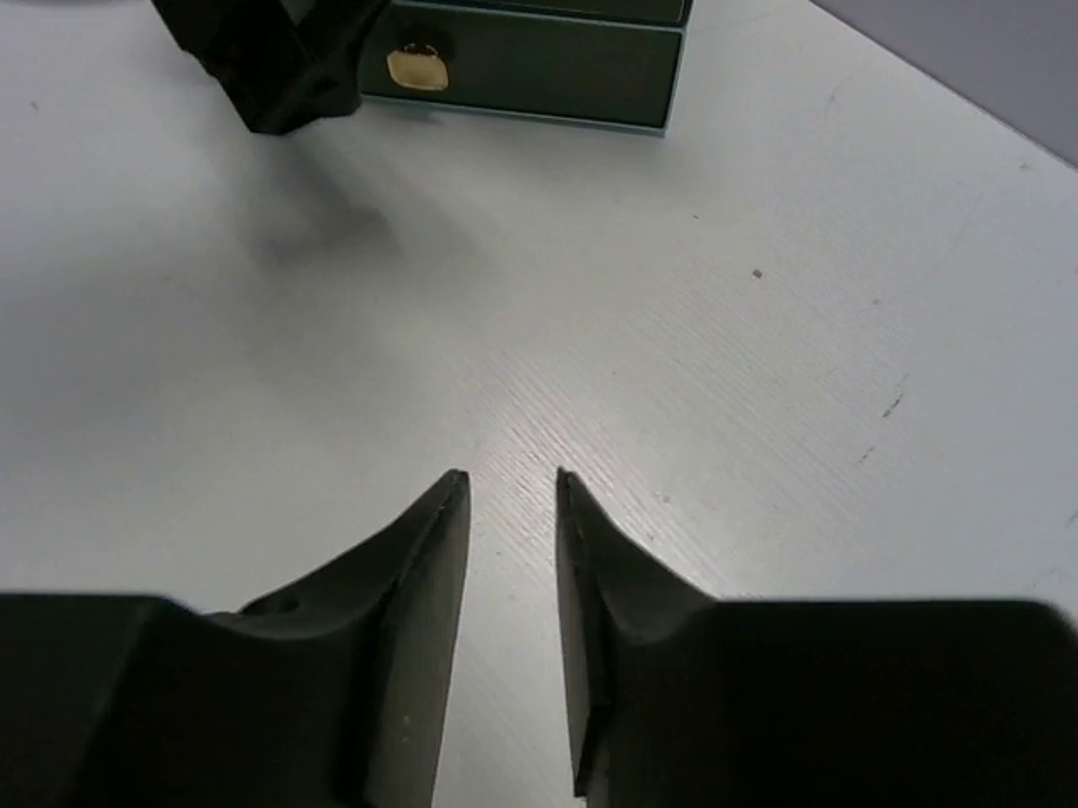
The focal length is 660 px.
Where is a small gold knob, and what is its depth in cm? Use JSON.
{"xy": [416, 68], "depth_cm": 41.8}
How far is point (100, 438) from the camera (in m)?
0.383
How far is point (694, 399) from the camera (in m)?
0.381
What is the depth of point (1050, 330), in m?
0.391
